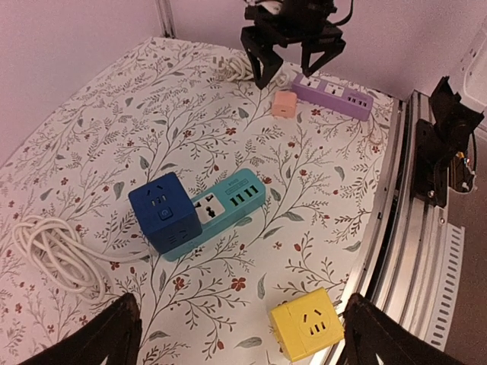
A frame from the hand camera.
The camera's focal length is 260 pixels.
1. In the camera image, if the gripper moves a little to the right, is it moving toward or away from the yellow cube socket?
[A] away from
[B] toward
[B] toward
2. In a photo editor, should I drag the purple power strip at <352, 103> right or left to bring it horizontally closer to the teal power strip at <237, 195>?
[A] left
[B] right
[A] left
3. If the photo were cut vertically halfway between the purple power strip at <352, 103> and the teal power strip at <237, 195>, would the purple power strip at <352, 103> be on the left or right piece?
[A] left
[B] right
[B] right
